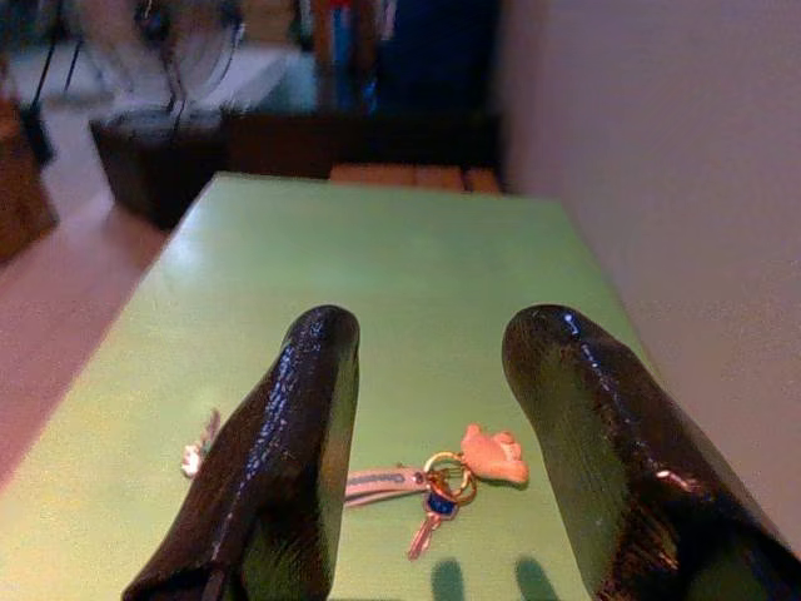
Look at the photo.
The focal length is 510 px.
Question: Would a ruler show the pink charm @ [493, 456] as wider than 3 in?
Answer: No.

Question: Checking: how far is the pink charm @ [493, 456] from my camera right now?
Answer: 29.9 cm.

